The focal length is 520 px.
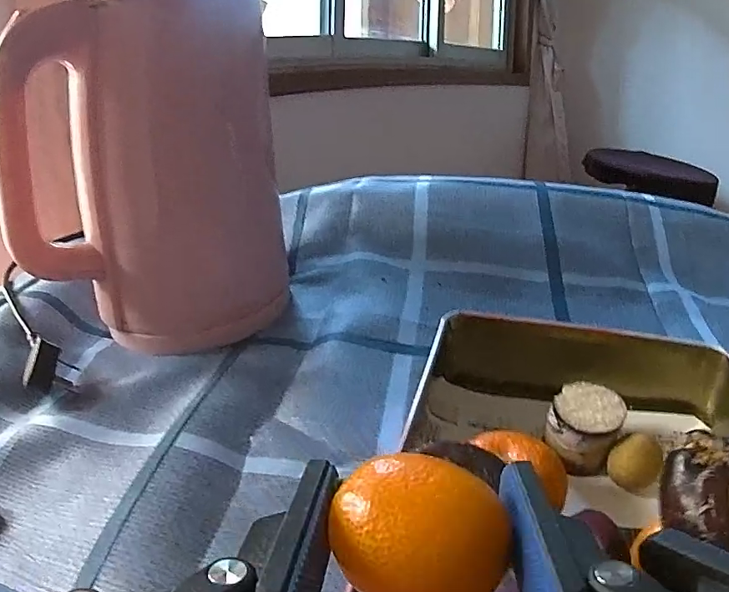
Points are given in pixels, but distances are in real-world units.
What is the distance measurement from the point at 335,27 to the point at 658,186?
4.557 ft

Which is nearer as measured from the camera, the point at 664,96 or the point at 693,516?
the point at 693,516

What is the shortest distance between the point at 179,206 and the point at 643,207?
14.53 inches

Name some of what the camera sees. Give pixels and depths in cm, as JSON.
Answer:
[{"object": "gold metal tray", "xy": [586, 343], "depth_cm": 23.3}, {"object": "blue checked tablecloth", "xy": [578, 260], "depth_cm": 37.2}, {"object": "small yellow-green fruit", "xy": [634, 462], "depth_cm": 18.4}, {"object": "pink kettle", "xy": [152, 159], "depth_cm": 26.3}, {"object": "small jar", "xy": [584, 439], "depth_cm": 19.3}]

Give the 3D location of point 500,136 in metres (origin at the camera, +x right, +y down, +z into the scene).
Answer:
(0.594, -0.724, 2.172)

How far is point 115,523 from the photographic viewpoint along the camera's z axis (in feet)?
0.58

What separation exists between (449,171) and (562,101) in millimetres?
847

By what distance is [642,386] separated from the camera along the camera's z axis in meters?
0.23

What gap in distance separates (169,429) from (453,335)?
0.474 ft

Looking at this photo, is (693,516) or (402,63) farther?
(402,63)

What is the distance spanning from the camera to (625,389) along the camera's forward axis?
9.40 inches

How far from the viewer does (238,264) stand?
0.31 meters

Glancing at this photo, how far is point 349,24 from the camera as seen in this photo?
1424 mm

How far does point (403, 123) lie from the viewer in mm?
1620

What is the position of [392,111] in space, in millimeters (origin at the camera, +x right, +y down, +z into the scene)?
(81, -589, 1563)

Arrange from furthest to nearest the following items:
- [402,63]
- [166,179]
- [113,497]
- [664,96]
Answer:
1. [664,96]
2. [402,63]
3. [166,179]
4. [113,497]

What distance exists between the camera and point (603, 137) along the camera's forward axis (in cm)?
236.3

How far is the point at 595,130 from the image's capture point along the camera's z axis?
2.38 m
